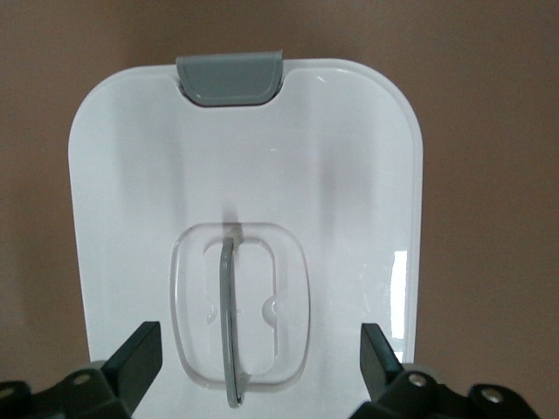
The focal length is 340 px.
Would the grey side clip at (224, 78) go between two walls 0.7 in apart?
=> Nope
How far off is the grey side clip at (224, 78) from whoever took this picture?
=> 19.7 cm
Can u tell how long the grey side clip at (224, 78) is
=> 6.0 cm
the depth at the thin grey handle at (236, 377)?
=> 24.1 cm
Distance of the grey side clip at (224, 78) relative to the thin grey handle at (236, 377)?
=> 20.1 cm
